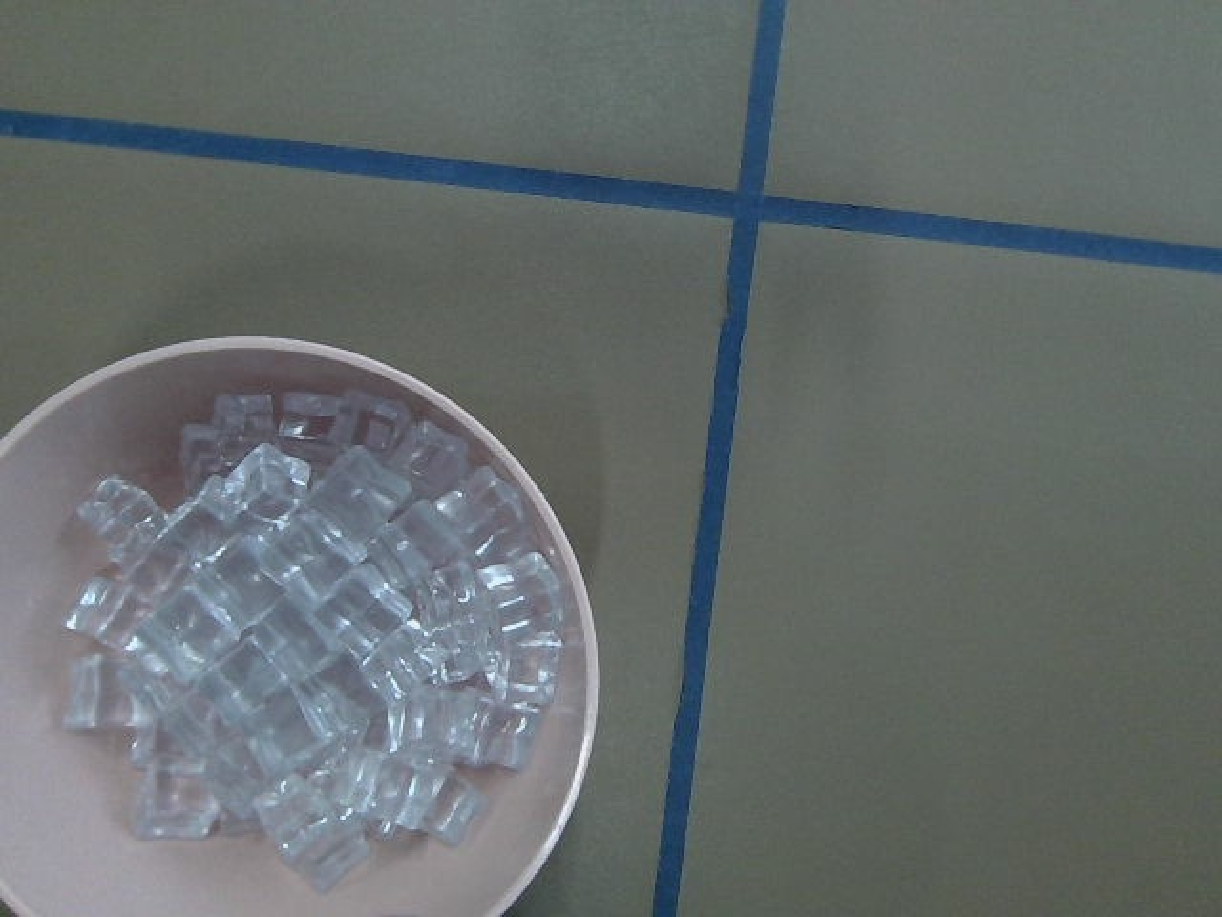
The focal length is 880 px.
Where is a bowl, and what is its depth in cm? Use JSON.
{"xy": [73, 860], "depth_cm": 28.7}
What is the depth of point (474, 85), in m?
0.35
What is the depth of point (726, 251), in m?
0.35
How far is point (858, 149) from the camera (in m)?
0.35
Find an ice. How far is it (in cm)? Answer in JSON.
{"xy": [100, 698], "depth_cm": 31.0}
